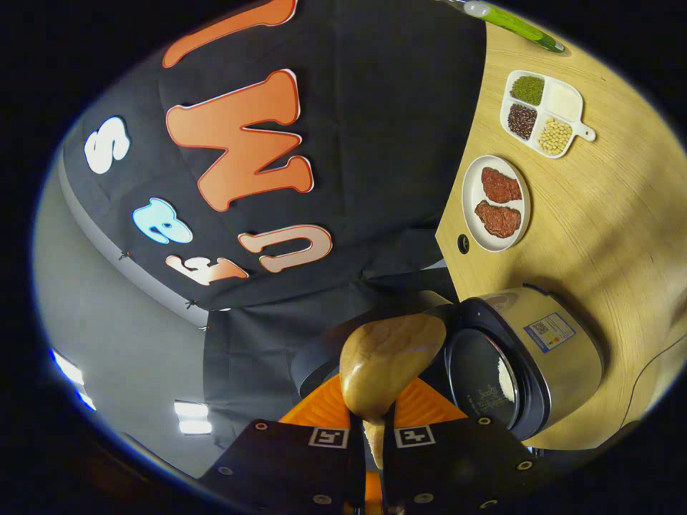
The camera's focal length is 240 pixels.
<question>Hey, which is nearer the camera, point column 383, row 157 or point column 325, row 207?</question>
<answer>Should be point column 383, row 157.</answer>
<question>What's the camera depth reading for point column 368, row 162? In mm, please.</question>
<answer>511 millimetres from the camera.</answer>
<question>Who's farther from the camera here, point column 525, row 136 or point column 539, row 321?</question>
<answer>Point column 525, row 136 is the more distant one.</answer>
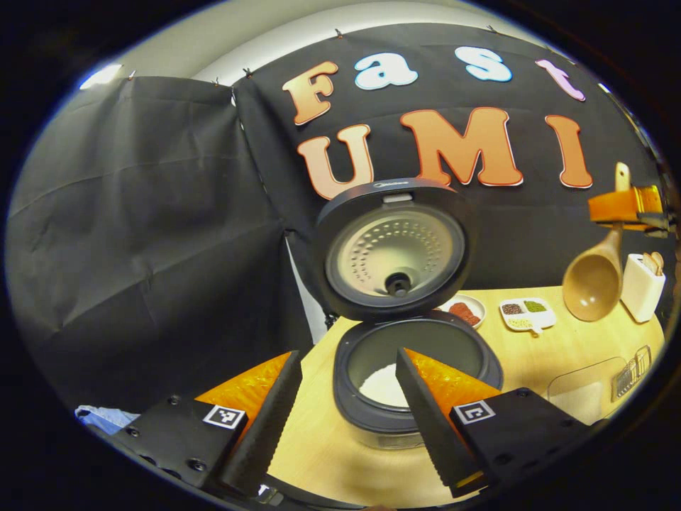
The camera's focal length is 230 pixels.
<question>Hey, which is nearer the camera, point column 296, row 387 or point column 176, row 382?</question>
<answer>Should be point column 296, row 387.</answer>
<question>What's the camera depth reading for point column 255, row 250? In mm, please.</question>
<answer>868 millimetres from the camera.</answer>
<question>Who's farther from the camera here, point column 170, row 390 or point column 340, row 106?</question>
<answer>Point column 340, row 106 is the more distant one.</answer>
